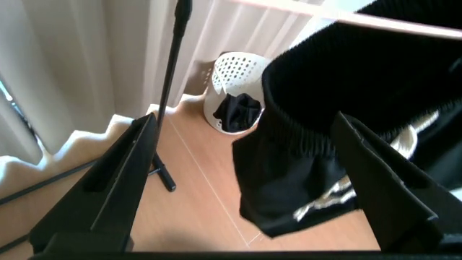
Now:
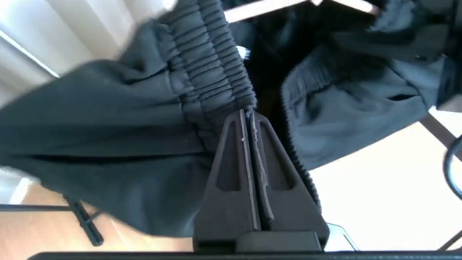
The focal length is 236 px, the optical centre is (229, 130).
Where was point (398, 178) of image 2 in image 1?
[337, 242]
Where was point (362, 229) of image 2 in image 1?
out of view
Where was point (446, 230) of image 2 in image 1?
out of view
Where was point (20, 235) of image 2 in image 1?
out of view
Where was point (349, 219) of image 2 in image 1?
out of view
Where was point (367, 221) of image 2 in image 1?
out of view
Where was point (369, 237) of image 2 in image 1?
out of view
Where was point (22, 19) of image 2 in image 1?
out of view
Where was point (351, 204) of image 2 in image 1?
out of view
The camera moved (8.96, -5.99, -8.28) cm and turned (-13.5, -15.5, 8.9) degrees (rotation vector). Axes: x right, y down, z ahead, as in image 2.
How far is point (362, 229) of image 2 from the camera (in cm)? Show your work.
Same point in image 1: out of view, so can't triangulate
Depth ≈ 115.7 cm
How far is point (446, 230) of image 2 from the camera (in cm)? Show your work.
Same point in image 1: out of view, so can't triangulate
Depth ≈ 116.6 cm
